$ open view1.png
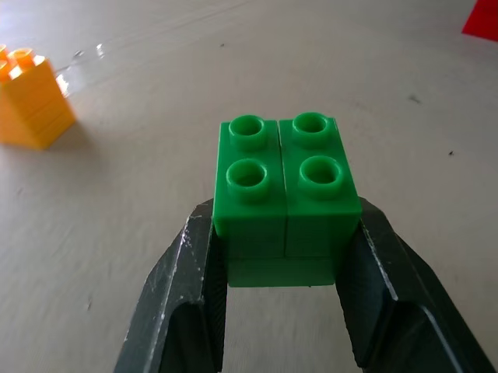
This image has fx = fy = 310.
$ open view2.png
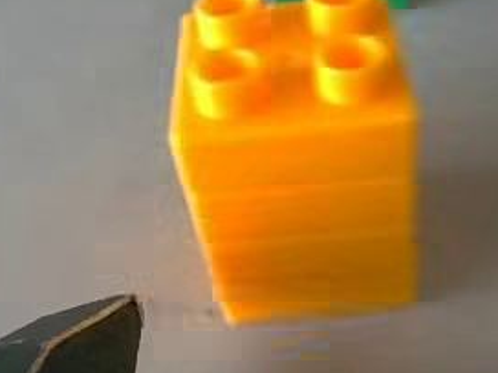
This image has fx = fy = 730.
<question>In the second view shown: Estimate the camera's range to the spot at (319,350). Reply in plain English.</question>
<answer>The camera is 0.116 meters from the spot at (319,350).</answer>
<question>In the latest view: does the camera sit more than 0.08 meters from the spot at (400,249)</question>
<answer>Yes</answer>
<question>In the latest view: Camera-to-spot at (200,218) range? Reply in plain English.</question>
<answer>The camera is 0.106 meters from the spot at (200,218).</answer>
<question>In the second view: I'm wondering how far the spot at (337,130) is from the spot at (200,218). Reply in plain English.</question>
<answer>My estimate is 0.025 meters.</answer>
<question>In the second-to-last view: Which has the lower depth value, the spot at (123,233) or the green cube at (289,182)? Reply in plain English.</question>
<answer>Going with the green cube at (289,182).</answer>
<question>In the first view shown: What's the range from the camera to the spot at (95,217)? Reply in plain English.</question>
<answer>The camera is 0.148 meters from the spot at (95,217).</answer>
